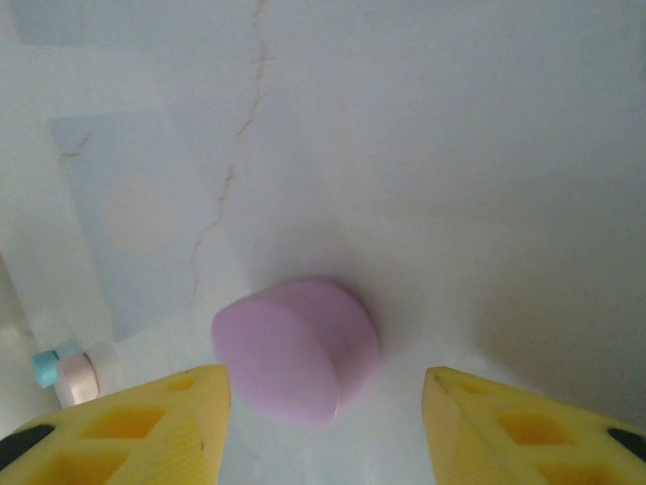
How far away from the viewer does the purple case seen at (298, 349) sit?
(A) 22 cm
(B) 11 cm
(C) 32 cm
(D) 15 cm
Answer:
(B) 11 cm
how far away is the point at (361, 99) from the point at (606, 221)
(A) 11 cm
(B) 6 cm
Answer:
(B) 6 cm
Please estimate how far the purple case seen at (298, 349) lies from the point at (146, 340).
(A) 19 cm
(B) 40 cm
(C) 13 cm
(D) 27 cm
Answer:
(A) 19 cm
